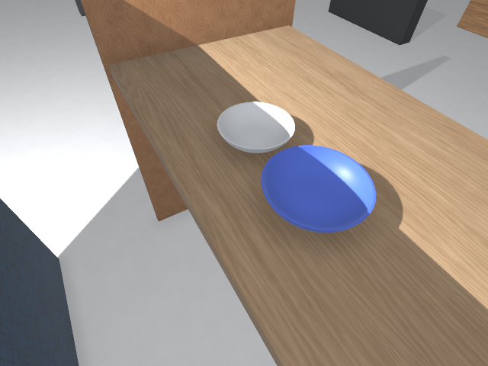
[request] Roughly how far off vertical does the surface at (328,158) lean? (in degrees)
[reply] 31
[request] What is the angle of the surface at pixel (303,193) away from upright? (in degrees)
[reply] 90
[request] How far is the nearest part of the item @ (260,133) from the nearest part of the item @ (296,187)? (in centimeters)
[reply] 1.8
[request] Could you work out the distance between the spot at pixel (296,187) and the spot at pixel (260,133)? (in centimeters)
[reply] 13.0
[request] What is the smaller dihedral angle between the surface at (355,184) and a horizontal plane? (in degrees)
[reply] 48
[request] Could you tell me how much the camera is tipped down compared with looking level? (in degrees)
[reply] 48
